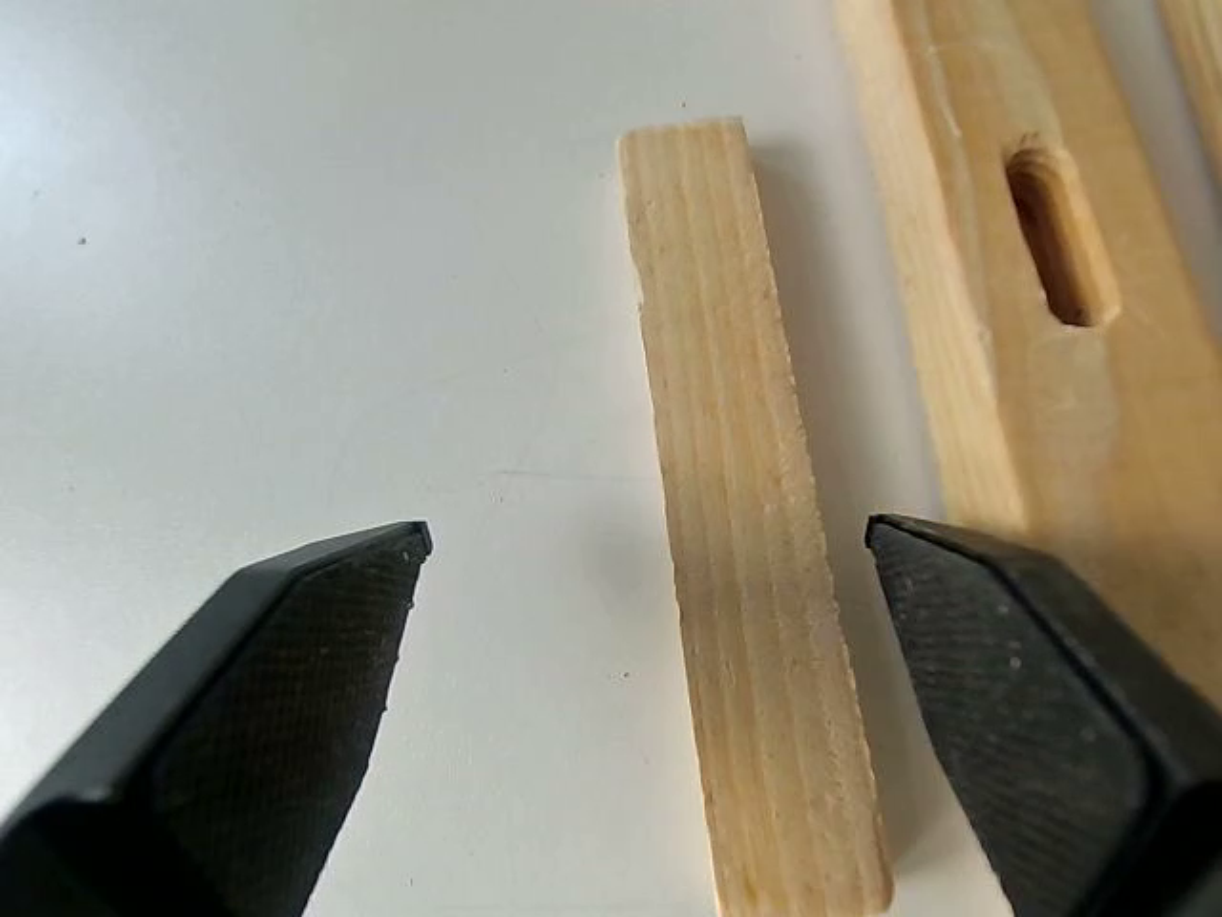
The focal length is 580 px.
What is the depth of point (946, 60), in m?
0.110
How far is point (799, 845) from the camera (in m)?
0.097
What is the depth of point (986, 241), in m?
0.102
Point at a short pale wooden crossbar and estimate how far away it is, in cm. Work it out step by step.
Location: (736, 497)
Endpoints: (669, 534), (820, 513)
Apparent span = sqrt((820 - 669)^2 + (534 - 513)^2) = 152 px
Physical span ≈ 2.8 cm
Distance from the camera = focal length * physical span / apparent span = 580 * 2.8 / 152 = 10.7 cm
